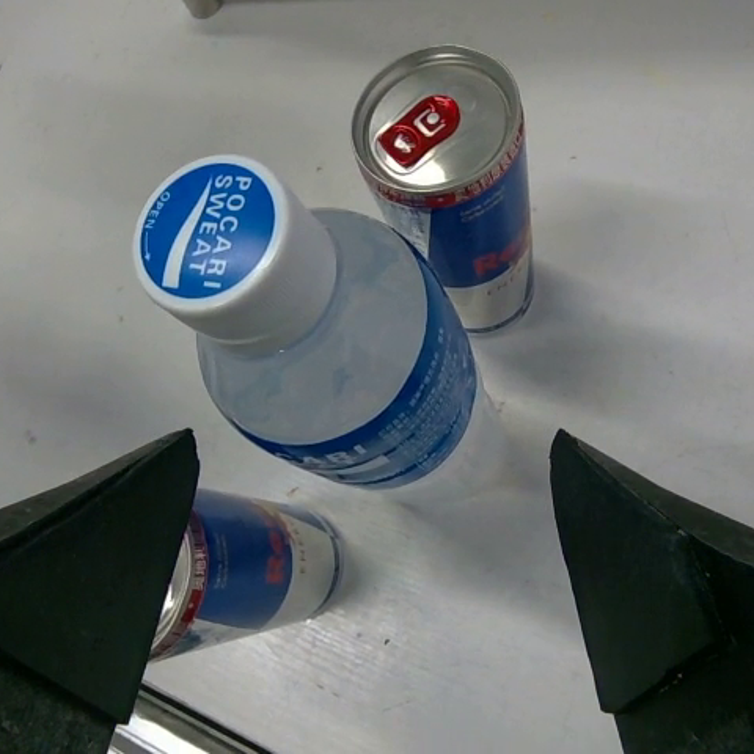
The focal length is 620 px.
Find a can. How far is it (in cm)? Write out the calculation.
Pixel: (437, 118)
Edge pixels: (373, 195), (527, 184)
Size in pixels = sqrt((527 - 373)**2 + (195 - 184)**2) = 154 px
Physical size ~ 5.0 cm
Depth = focal length * physical size / size in pixels = 620 * 5.0 / 154 = 20.1 cm
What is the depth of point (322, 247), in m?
0.111
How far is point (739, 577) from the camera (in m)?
0.067
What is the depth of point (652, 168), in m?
0.303
